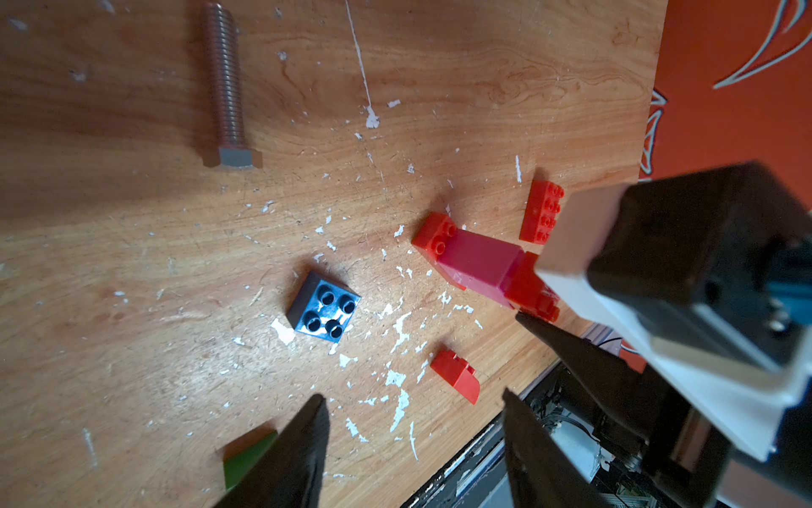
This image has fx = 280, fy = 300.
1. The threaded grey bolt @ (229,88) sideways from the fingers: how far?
My estimate is 82 mm left.
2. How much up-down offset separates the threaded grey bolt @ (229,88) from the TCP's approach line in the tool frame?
Looks like 90 mm up.
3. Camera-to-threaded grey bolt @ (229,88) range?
Roughly 128 mm.
